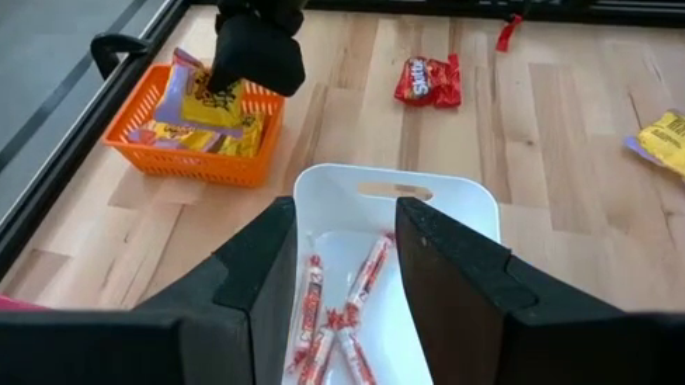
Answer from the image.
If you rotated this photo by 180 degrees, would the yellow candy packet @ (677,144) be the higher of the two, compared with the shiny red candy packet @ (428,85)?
yes
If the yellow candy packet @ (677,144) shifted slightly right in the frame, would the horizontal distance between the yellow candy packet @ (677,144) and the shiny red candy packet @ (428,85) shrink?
no
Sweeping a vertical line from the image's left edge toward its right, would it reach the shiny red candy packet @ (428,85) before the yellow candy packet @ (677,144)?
yes
